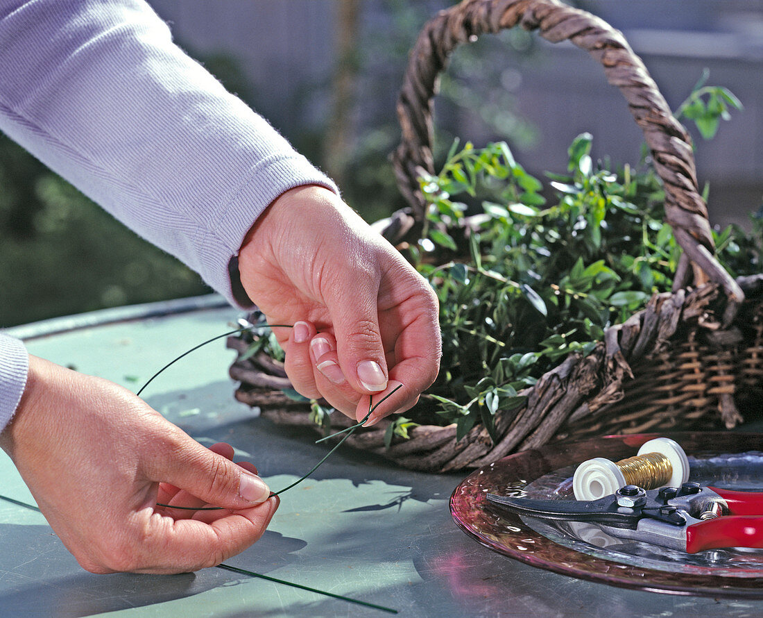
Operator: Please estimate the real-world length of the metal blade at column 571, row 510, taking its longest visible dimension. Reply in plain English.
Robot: Approximately 85mm.
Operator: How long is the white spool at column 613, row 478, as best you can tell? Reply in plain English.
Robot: It comes to about 68mm.
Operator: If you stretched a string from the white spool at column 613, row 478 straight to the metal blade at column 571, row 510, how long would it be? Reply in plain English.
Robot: Around 41mm, point to point.
